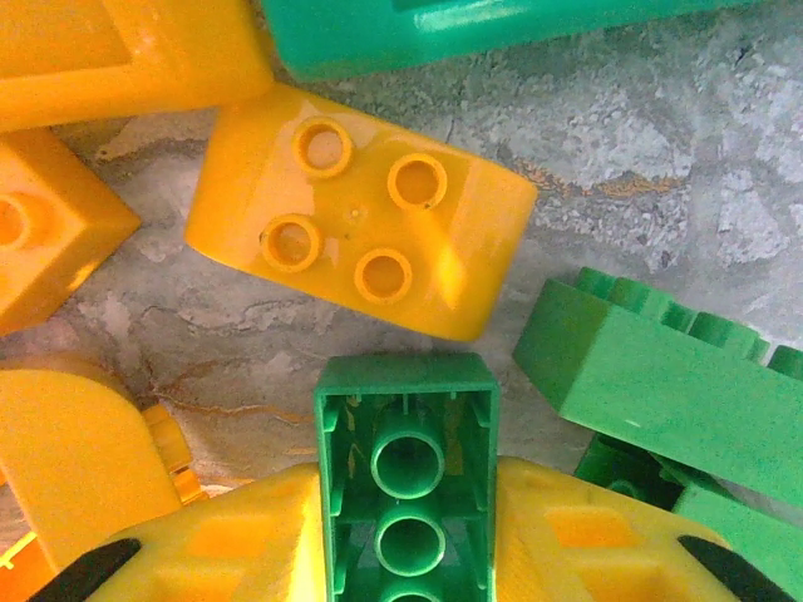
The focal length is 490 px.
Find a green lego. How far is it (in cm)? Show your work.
Location: (665, 376)
Edge pixels: (649, 450), (703, 312)
Span in pixels = sqrt((703 - 649)^2 + (450 - 312)^2) = 148 px
True span ≈ 2.5 cm
Distance from the camera = focal length * true span / span in pixels = 490 * 2.5 / 148 = 8.3 cm
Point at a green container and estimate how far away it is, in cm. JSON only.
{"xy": [328, 38], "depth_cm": 6.1}
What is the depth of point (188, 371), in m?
0.106
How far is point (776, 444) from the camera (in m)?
0.078
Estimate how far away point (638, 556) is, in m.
0.059
